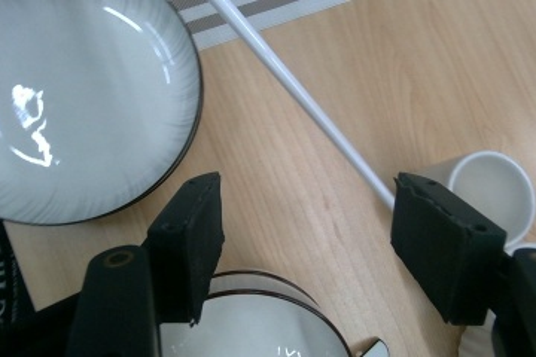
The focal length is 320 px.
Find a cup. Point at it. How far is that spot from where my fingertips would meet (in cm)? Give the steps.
Where the fingertips would meet: pixel (304, 196), depth ~ 11.2 cm
Cup: pixel (483, 174), depth ~ 22.7 cm
Ahead = object depth - fingertip depth = 22.7 - 11.2 = 11.5 cm
Right of the fingertips ~ 13.5 cm
Down from the fingertips ~ -0.8 cm
Total distance = sqrt(ahead**2 + right**2 + down**2) = sqrt(11.5**2 + 13.5**2 + (-0.8)**2) = 17.8 cm
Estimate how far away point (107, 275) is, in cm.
5.9
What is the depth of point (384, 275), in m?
0.26
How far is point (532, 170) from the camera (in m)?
0.29
